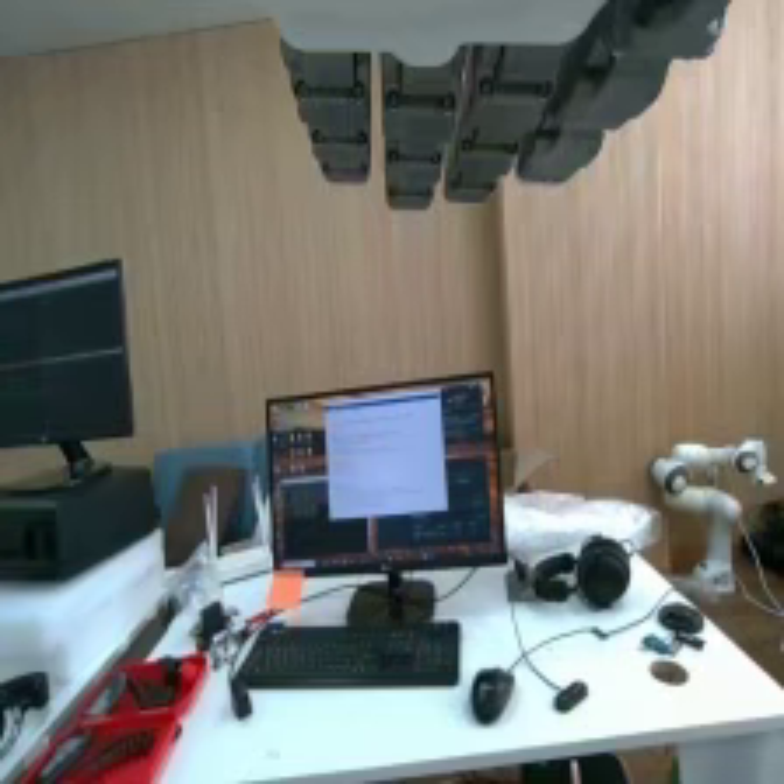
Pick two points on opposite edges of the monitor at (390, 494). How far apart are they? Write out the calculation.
Actual size ≈ 52.8 cm
Endpoints: (273, 504), (500, 486)
Apparent size = sqrt((500 - 273)^2 + (504 - 486)^2) = 228 px
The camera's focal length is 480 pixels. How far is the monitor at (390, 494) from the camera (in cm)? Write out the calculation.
Depth = focal length * actual size / apparent size = 480 * 52.8 / 228 = 111.2 cm
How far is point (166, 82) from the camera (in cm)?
266.3
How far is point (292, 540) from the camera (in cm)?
112.7
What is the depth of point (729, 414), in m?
2.587
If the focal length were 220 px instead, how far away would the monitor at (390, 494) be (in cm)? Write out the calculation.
Depth = focal length * actual size / apparent size = 220 * 52.8 / 228 = 50.9 cm
